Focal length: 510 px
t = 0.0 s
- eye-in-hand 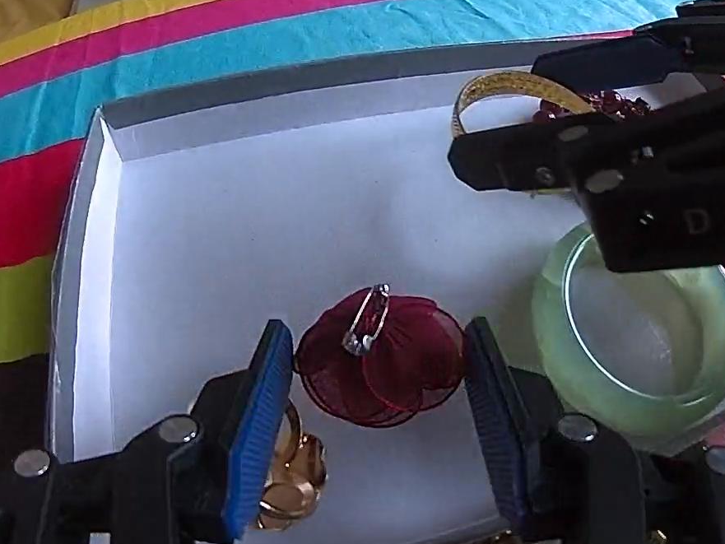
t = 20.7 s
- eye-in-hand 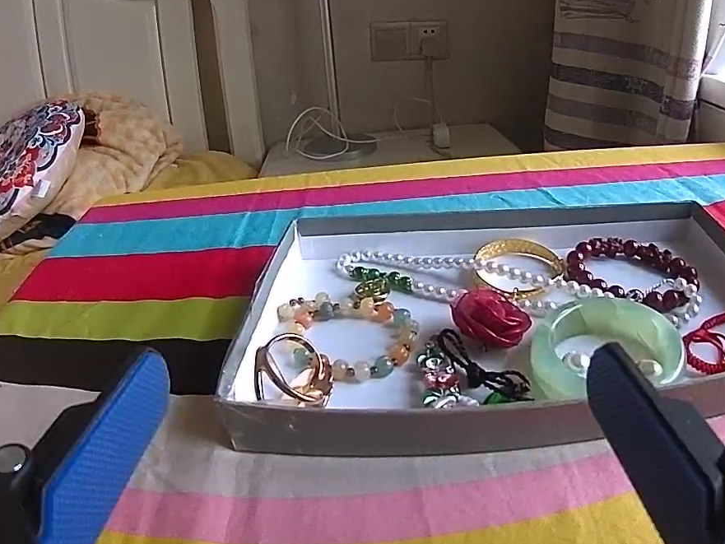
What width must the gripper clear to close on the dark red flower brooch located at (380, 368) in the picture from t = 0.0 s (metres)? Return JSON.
{"result_m": 0.041}
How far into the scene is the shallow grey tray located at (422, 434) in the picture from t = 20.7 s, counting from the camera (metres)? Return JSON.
{"result_m": 0.184}
